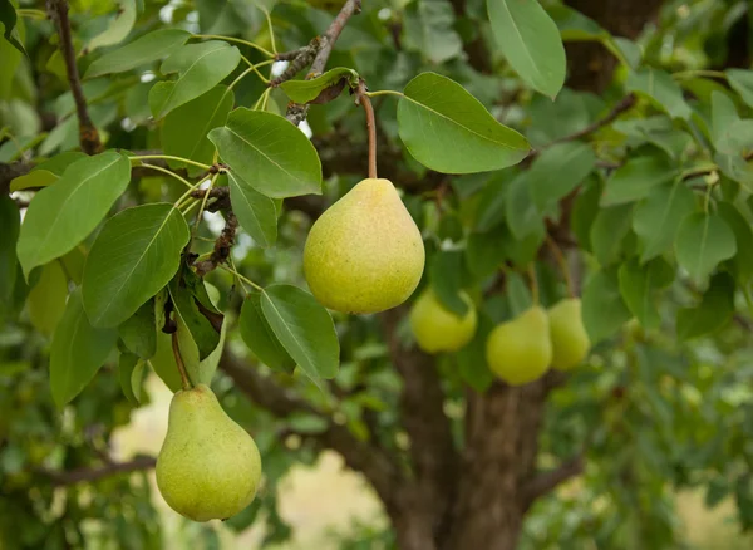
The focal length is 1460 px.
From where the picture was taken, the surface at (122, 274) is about eighty-seven centimetres away.
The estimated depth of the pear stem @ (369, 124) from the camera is eighty-eight centimetres.
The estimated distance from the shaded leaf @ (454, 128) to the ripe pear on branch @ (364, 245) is ten centimetres.
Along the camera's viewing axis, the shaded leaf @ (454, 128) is ninety-one centimetres out.
